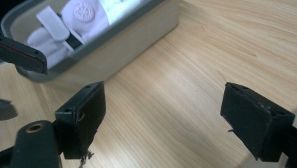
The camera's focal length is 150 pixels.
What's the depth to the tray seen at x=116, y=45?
Around 21.7 centimeters.

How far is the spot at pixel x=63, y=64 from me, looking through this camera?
Around 17.9 centimeters.

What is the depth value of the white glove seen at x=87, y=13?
Around 24.1 centimeters.

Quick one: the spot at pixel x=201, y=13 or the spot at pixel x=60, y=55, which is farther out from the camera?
The spot at pixel x=201, y=13.

